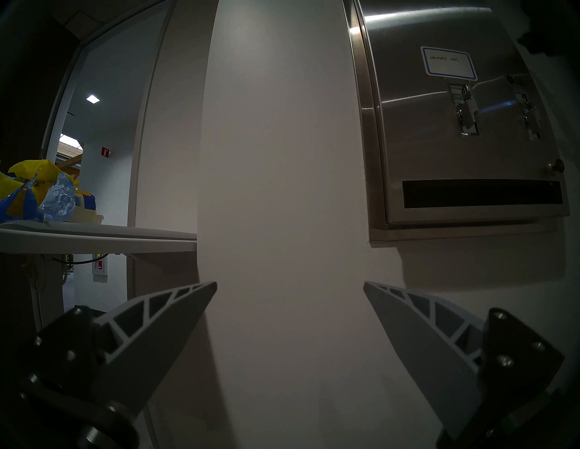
Query: Could you work out the distance between the point at (x=360, y=199) and the point at (x=231, y=293) (centimetres)? Tell me briefly.
Result: Estimated: 25.1cm.
Query: Depth estimate for the point at (x=360, y=199), please. Give it in centimetres. Tell me briefly.
Result: 32.7cm or so.
Query: Determine whether the point at (x=231, y=293) is positioned farther from the camera than the point at (x=125, y=151).
Result: no
Query: Depth to the point at (x=480, y=273), please. Give it in centimetres. Tell me briefly.
Result: Maybe 28.8cm.
Query: the point at (x=348, y=54) further than 18cm from cam
Result: yes
Query: From this vantage point, how far off is the point at (x=368, y=100) (centimetres)? Tell me briefly.
Result: About 30.3cm from the camera.
